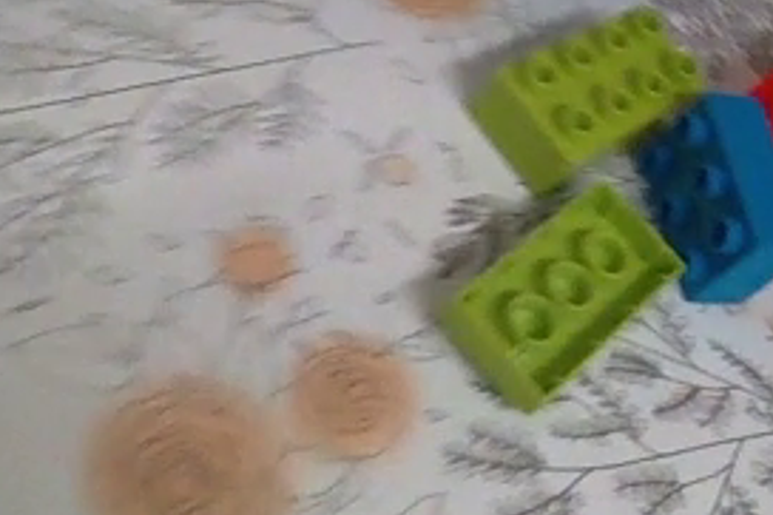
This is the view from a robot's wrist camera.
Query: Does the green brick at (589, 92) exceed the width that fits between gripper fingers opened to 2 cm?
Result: Yep
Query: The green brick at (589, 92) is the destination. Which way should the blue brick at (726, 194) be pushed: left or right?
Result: Left
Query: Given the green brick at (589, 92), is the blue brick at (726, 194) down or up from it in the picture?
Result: Down
